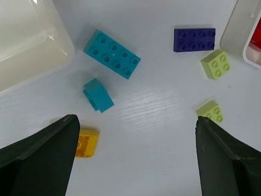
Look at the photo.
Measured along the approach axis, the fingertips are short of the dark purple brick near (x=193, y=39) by 21 centimetres.
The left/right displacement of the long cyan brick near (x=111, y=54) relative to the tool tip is 3 centimetres left.
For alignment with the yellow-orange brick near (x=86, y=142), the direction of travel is left.
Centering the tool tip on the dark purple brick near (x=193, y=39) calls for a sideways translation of 7 centimetres right.
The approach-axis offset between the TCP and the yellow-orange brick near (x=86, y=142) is 8 centimetres.
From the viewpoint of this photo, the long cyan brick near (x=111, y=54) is 32 centimetres away.
